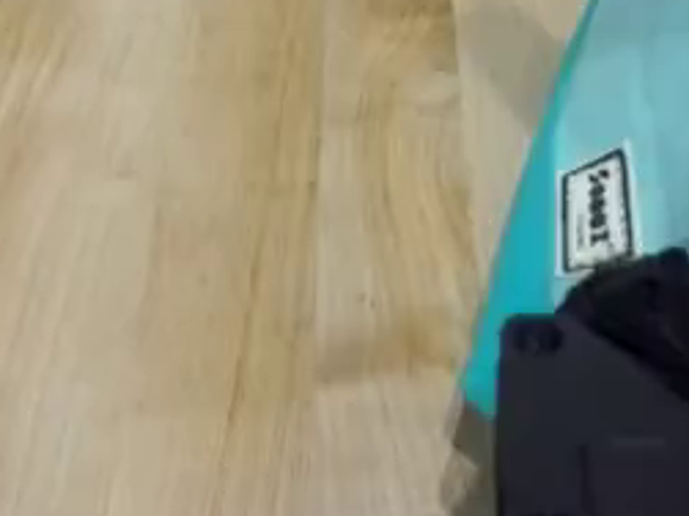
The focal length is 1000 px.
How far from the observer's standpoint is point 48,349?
0.886 ft

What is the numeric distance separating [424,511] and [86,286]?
11.1cm

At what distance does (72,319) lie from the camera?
275 millimetres

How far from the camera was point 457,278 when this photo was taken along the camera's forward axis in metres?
0.28

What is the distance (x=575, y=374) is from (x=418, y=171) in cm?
17.7

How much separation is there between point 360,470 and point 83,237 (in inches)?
4.18

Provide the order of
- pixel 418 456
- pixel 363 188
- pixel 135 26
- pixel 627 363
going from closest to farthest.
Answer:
pixel 627 363
pixel 418 456
pixel 363 188
pixel 135 26

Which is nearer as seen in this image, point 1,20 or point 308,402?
point 308,402

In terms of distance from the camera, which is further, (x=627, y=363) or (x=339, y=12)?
(x=339, y=12)

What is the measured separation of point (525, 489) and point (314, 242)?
180 millimetres

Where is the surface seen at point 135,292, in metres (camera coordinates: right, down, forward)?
(-0.055, 0.009, 0.280)

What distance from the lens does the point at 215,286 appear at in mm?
281

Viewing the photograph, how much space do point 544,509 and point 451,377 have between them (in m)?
0.15

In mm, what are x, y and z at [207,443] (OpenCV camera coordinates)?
(-32, 45, 252)

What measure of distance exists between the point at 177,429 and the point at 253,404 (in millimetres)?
19

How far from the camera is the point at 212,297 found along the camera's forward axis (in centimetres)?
27.8

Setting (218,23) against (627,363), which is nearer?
(627,363)

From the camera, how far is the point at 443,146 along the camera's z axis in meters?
0.31

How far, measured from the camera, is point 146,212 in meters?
0.30

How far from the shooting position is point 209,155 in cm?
31.1

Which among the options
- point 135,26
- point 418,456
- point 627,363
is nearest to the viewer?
point 627,363

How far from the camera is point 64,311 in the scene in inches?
10.91

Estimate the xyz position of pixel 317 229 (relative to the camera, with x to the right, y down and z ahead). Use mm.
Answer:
(-7, -8, 292)
